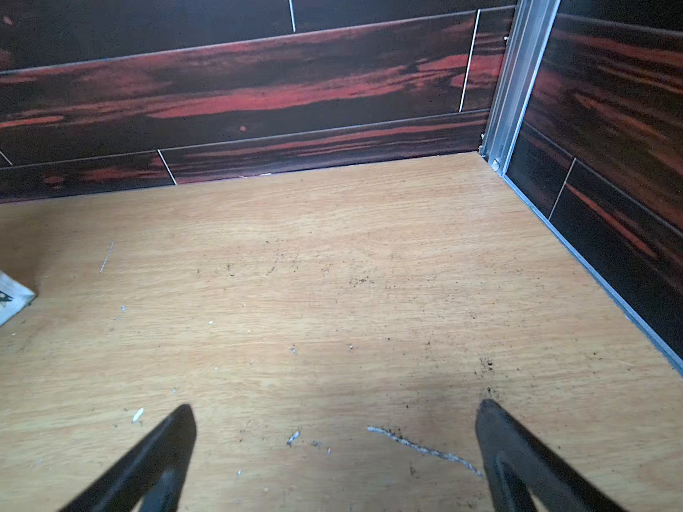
The estimated depth of the point at (544, 341) from the camera is 8.5 inches.
The scene depth at the point at (624, 23) is 11.2 inches.
The point at (444, 461) appears at a camera distance of 6.5 inches.
The point at (169, 395) sits 7.8 inches from the camera.
